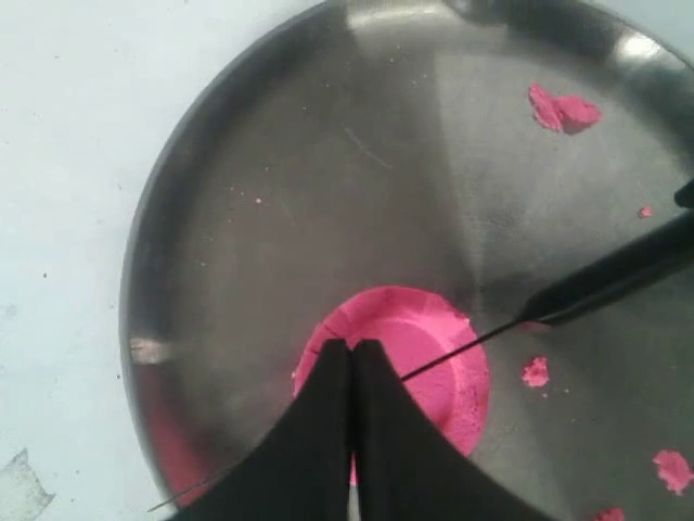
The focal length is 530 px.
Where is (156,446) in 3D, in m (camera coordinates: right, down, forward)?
(-0.065, 0.073, 0.186)

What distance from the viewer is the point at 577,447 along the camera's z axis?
0.621 feet

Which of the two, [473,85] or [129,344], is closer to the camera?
[129,344]

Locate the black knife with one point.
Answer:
[607, 282]

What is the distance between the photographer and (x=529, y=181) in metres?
0.218

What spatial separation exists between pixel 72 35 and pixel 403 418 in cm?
22.6

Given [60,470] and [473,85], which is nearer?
[60,470]

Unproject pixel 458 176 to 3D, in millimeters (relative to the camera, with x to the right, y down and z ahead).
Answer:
(46, -24, 218)

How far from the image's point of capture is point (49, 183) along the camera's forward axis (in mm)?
212

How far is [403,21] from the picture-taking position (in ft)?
0.748

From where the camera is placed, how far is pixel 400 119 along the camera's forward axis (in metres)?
0.223

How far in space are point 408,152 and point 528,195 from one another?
0.169 feet

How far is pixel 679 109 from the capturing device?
0.731 feet

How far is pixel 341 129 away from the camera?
0.721 ft

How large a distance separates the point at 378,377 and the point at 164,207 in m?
0.138

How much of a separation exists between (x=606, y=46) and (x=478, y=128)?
6.4 centimetres

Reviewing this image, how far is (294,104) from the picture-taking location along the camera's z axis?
218 mm

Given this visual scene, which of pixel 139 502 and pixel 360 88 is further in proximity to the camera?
pixel 360 88
